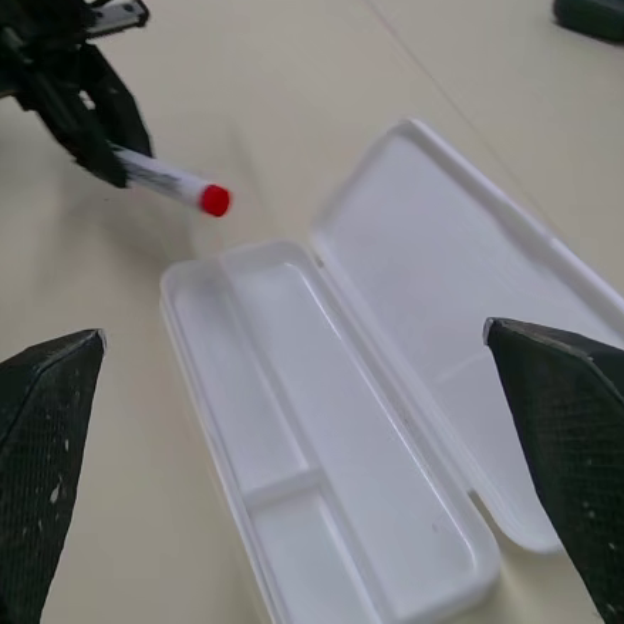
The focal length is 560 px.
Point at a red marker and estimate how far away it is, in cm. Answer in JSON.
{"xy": [154, 175], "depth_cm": 29.4}
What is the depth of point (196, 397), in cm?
26.9
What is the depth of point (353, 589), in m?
0.212
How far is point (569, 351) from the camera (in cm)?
7.7
